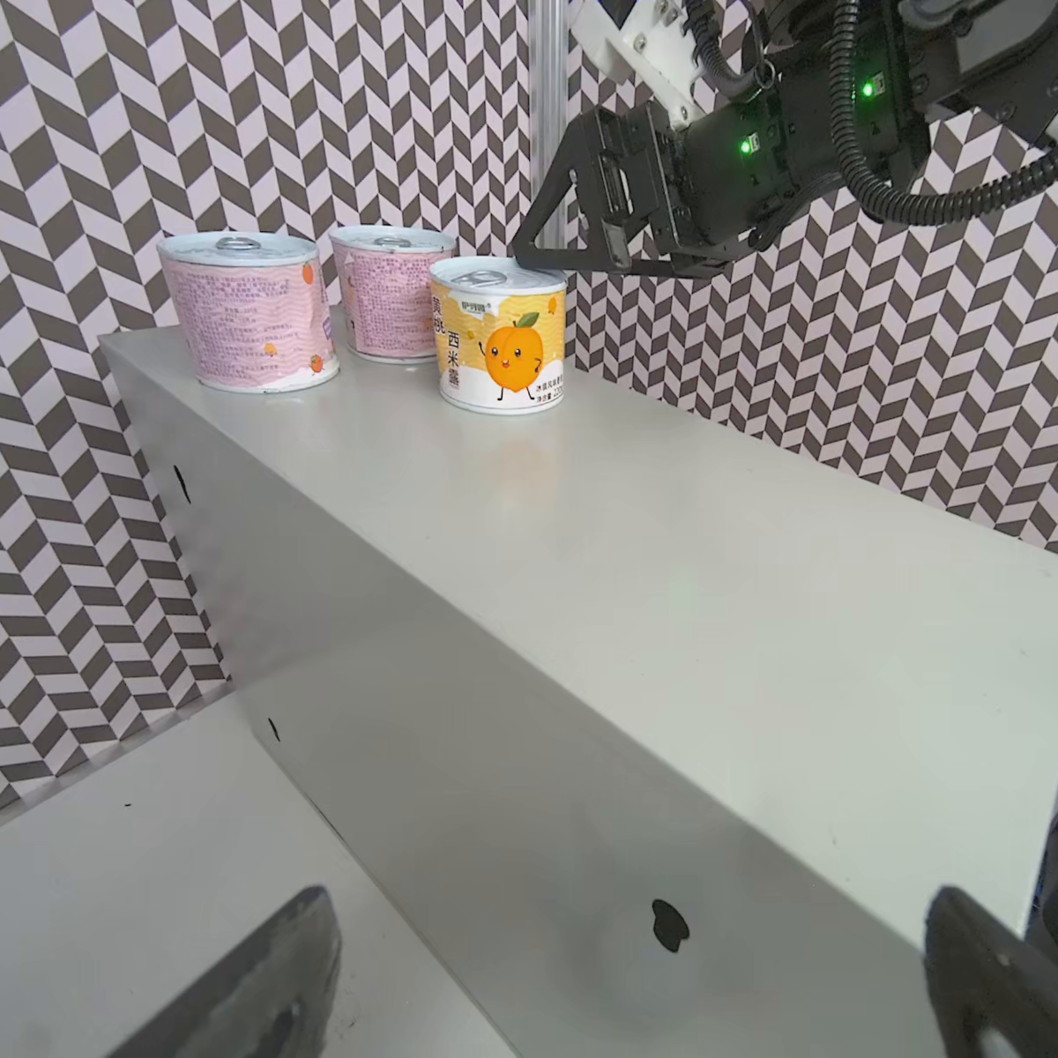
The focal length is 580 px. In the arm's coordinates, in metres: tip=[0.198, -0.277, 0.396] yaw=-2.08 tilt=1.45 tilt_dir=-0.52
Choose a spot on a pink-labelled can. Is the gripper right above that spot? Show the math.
Pink-labelled can: at (248, 292)
Going straight down, the gripper lands at: (605, 1023)
Offset right in the image ≈ -0.187 m
Offset up in the image ≈ 0.275 m
Image right, in the arm's axes = (cos(yaw), sin(yaw)) = (cos(-2.08), sin(-2.08)) = (-0.487, -0.873)
Image up, in the arm's axes = (-sin(yaw), cos(yaw)) = (0.873, -0.487)
Move = offset right · image right + offset up · image up = -0.187 · (-0.487, -0.873) + 0.275 · (0.873, -0.487) = (0.331, 0.029) m
New position = tip + move = (0.198, -0.277) + (0.331, 0.029) = (0.529, -0.248) m
Length of the move = √(0.331² + 0.029²) = 0.332 m
Lined up (within 0.02 m)? 0.332 ≥ 0.02, so no
